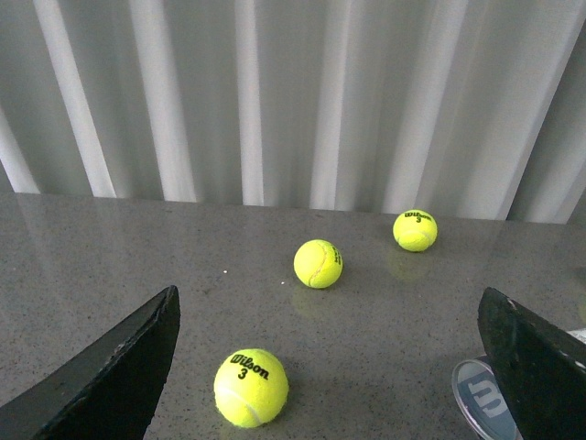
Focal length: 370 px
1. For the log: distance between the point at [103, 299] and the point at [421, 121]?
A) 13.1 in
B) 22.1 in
B
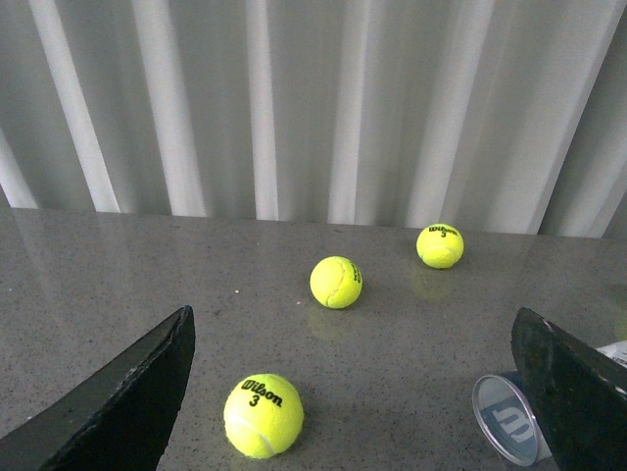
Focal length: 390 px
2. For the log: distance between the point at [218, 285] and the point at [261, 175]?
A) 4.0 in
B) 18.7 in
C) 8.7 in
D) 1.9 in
C
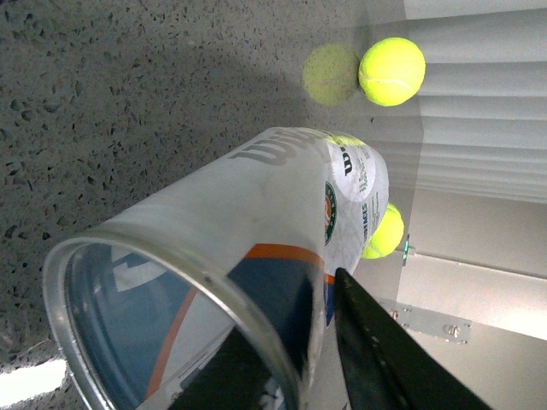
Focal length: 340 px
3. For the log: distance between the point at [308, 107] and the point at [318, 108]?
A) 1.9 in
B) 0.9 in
B
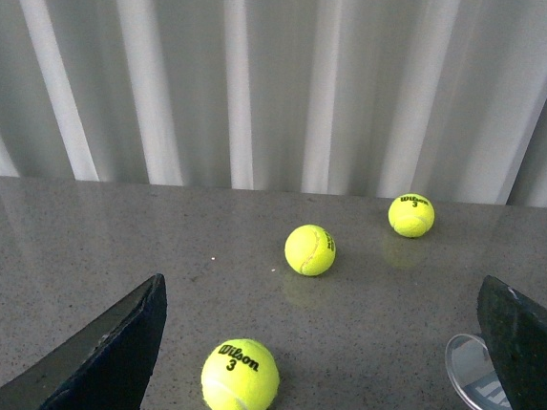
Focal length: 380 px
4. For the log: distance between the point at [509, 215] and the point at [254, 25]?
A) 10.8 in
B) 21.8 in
B
